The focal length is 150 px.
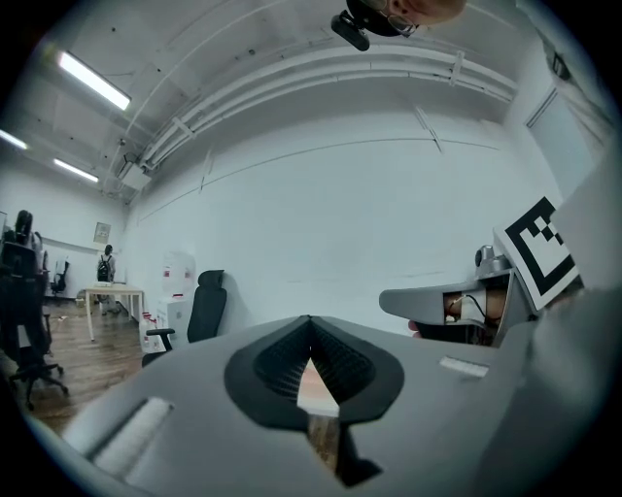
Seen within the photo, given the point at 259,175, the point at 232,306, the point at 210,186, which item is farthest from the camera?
the point at 210,186

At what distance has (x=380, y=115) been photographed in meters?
1.035

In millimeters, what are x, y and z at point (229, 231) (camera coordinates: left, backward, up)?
(716, -1215, 120)

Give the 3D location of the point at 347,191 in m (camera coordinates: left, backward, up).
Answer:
(-0.264, -0.987, 0.378)

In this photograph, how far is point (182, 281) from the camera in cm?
113.1

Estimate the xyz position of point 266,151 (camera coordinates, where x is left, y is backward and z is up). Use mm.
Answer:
(429, -1286, 927)

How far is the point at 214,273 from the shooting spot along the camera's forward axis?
1063mm

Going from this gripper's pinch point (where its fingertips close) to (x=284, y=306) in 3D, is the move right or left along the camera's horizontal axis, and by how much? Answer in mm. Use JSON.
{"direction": "left", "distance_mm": 182}

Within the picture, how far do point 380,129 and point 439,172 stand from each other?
24.08 inches

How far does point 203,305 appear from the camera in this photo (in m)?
0.976

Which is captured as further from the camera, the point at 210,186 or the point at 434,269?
the point at 210,186

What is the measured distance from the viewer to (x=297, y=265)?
3.199ft

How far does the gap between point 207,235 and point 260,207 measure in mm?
669

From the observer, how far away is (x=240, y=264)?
3.639 ft

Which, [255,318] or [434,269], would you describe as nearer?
[434,269]

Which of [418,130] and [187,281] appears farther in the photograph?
[187,281]

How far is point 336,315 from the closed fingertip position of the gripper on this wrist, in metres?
0.835

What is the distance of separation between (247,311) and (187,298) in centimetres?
72.4

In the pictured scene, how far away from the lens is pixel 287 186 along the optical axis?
1.138 m

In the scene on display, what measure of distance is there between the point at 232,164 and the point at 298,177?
0.879 m

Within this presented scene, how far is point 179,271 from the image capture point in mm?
1127

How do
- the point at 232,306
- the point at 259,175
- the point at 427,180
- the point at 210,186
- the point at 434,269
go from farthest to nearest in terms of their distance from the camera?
the point at 210,186, the point at 259,175, the point at 232,306, the point at 427,180, the point at 434,269

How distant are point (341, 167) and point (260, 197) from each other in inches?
27.79

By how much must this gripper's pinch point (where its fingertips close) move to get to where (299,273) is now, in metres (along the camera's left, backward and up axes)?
(0.076, -0.850, -0.135)

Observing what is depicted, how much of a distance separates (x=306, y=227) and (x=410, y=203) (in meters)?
0.729

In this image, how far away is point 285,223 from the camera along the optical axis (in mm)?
1070

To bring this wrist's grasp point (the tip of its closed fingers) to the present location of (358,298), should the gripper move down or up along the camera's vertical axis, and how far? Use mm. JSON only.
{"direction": "down", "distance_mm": 268}
